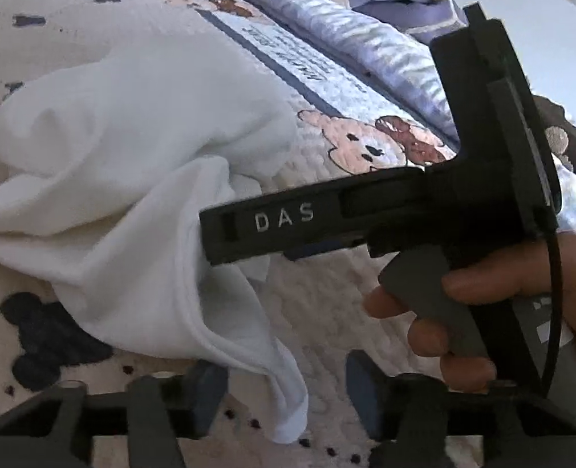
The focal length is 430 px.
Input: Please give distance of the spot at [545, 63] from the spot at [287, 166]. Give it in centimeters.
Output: approx 162.4 centimeters
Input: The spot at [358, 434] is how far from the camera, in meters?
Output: Somewhere near 0.206 meters.
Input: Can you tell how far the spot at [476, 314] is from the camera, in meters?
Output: Roughly 0.169 meters from the viewpoint.
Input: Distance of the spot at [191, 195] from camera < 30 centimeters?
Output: yep
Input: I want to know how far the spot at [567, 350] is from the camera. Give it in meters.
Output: 0.147 meters from the camera.
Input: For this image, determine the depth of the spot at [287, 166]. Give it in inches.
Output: Looks like 15.4 inches.
